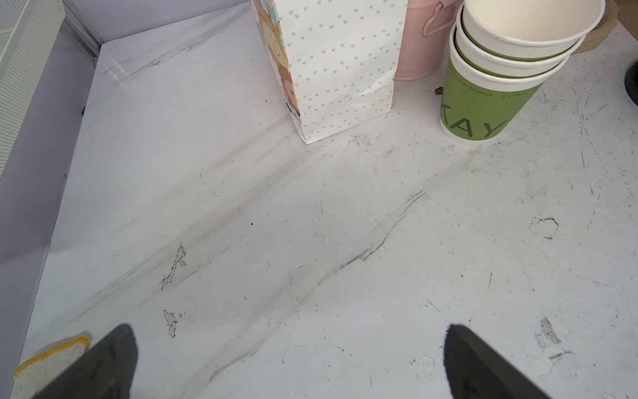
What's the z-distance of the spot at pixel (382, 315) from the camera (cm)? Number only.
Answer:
29.7
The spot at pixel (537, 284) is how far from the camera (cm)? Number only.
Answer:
29.3
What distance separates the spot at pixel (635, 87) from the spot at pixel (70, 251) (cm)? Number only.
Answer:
65.9
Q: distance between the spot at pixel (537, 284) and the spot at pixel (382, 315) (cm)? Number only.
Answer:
13.5
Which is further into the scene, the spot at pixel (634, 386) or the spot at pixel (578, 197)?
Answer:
spot at pixel (578, 197)
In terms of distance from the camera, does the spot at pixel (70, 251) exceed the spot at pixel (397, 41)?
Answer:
yes
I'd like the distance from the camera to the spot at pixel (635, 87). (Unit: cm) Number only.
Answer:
34.4
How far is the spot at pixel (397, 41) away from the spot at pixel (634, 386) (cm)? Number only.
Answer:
30.9
